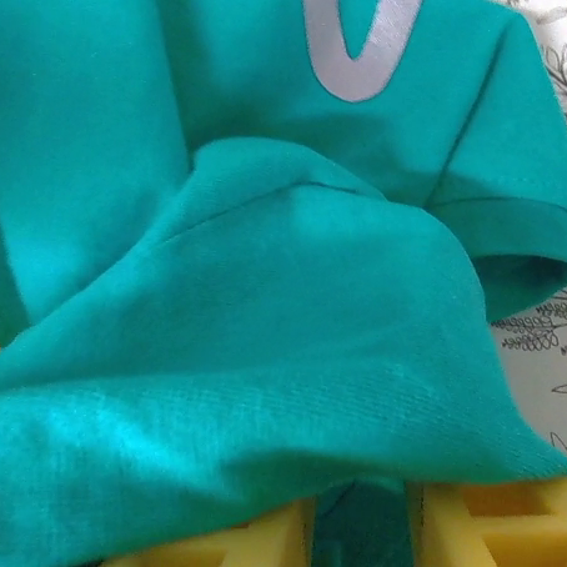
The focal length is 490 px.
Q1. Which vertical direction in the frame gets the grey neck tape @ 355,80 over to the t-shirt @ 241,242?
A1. down

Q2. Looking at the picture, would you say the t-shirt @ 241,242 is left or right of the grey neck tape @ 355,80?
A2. left

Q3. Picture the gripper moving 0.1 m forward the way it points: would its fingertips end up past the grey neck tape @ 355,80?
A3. yes

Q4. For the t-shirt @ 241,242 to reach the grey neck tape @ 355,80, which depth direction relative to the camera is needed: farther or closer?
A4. farther

